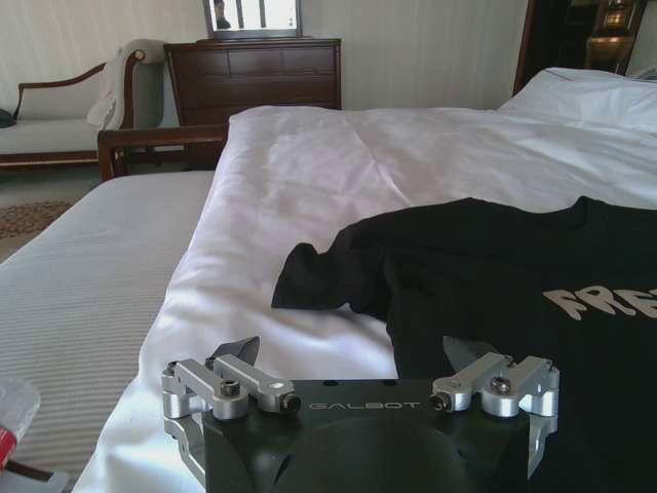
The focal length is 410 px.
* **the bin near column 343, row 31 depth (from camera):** Not in frame.
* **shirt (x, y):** column 493, row 278
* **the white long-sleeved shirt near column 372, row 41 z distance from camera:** Not visible.
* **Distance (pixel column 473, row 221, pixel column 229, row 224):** 314 millimetres.
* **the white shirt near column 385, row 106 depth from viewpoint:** Not in the image.
